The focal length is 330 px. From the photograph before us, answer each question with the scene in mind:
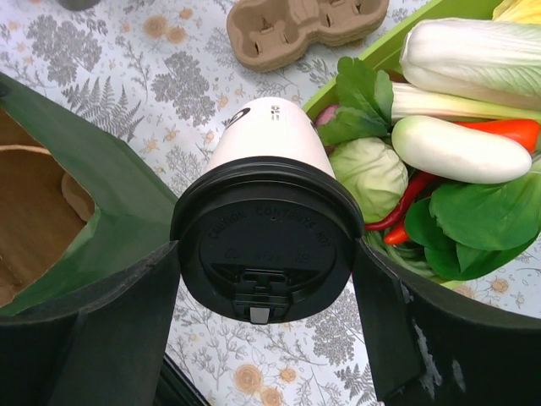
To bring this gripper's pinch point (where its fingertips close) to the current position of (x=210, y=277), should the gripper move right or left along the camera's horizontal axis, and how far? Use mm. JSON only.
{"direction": "left", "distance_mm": 26}

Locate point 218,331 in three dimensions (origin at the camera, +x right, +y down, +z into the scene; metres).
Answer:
(-0.075, 0.177, 0.473)

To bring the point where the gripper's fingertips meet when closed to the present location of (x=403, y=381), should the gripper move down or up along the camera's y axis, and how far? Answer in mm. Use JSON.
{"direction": "down", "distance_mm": 29}

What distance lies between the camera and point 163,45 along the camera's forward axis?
1.749 ft

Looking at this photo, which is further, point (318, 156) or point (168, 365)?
point (168, 365)

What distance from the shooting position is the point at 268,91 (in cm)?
50.1

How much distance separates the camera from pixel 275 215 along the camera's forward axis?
128 mm

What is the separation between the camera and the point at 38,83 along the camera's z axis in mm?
557

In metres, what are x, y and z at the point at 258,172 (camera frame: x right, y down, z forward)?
(-0.005, -0.013, 0.128)

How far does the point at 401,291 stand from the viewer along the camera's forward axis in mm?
93

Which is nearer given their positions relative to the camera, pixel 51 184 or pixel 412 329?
pixel 412 329

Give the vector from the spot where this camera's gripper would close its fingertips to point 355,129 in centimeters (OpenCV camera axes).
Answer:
(9.5, -10.4, 21.6)

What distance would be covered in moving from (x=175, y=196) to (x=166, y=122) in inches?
4.76

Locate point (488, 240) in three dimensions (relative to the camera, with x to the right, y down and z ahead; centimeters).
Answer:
(20.8, 3.3, 31.5)

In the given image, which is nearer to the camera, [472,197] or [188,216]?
[188,216]

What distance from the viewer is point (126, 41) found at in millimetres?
543

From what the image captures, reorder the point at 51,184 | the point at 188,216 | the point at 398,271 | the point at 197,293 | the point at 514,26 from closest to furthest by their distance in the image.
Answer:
the point at 398,271 < the point at 188,216 < the point at 197,293 < the point at 514,26 < the point at 51,184

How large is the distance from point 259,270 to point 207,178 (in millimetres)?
46

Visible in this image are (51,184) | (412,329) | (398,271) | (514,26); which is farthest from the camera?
(51,184)

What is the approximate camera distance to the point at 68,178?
479 millimetres

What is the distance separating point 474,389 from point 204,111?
1.655 ft

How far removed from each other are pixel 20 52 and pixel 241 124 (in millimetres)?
608

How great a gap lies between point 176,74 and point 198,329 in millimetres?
391

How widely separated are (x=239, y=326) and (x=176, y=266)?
1.202 feet

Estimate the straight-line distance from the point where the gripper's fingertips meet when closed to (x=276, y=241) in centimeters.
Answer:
1.4

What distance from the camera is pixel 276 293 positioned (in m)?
0.154

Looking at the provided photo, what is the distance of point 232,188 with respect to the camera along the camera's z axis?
12.9 cm
